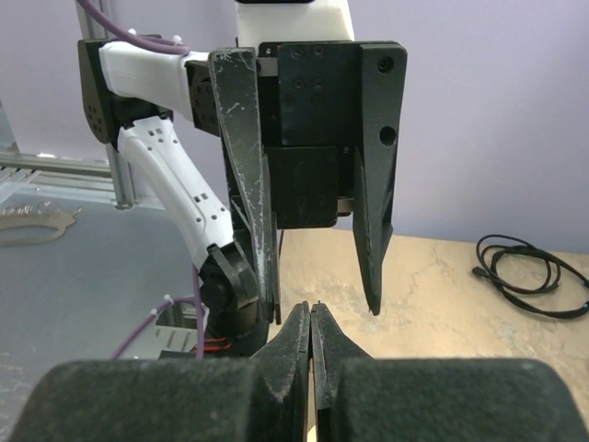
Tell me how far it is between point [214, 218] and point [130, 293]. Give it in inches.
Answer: 8.4
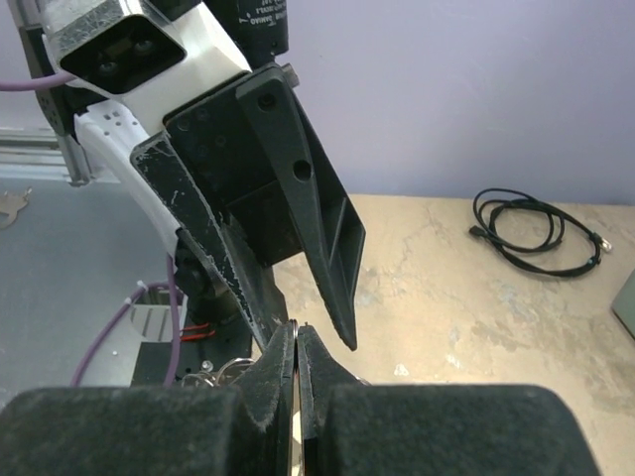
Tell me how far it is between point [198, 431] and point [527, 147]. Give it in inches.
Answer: 32.1
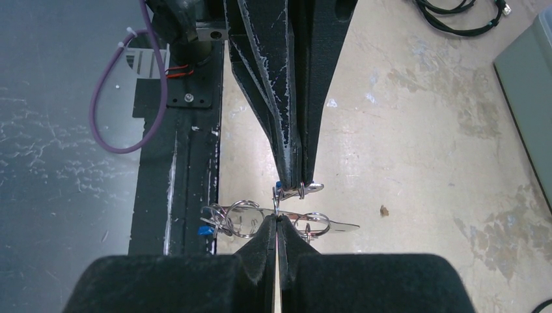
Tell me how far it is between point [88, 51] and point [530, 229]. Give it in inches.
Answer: 29.8
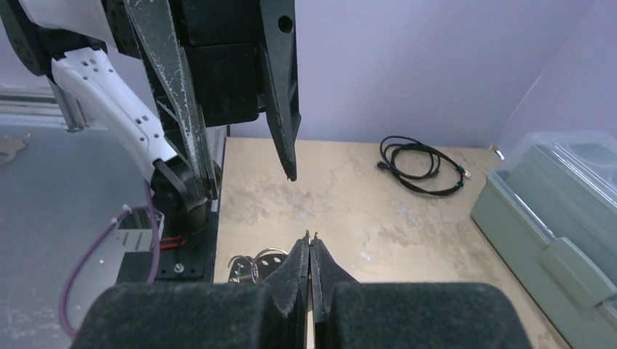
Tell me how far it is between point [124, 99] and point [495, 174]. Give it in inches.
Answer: 24.5
